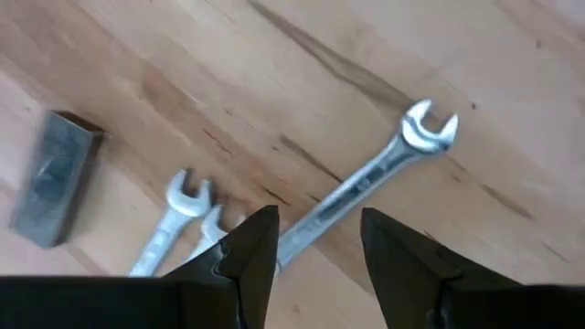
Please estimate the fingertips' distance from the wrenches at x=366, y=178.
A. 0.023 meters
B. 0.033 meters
B.

